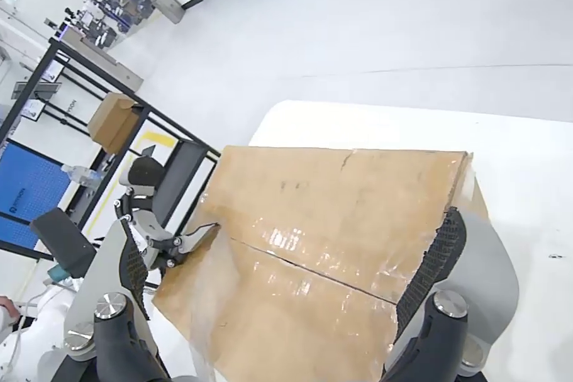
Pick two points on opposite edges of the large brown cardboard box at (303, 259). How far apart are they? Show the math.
Actual size: about 24.7 cm
Opposite edges: (227, 379), (374, 150)
Size in pixels = sqrt((374 - 227)^2 + (379 - 150)^2) = 272 px
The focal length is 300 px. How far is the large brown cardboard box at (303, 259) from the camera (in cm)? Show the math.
Distance = focal length * actual size / size in pixels = 300 * 24.7 / 272 = 27.2 cm
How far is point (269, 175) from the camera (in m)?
0.346
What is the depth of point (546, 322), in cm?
26.0
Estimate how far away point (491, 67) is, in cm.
109.4
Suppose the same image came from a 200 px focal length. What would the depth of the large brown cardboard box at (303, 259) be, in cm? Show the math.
Distance = focal length * actual size / size in pixels = 200 * 24.7 / 272 = 18.2 cm
